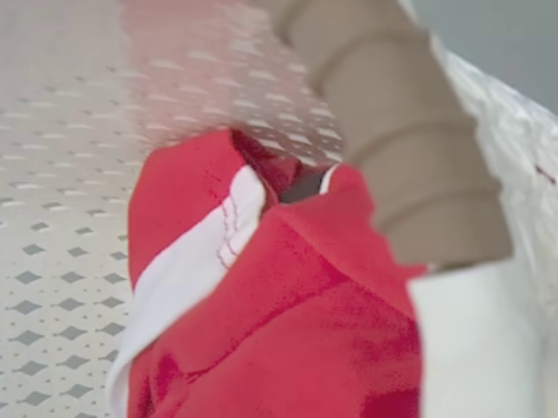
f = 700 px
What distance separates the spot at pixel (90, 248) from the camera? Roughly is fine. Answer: 28 cm.
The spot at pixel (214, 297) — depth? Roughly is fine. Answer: 20 cm from the camera.
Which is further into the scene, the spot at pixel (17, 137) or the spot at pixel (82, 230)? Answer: The spot at pixel (82, 230) is deeper.
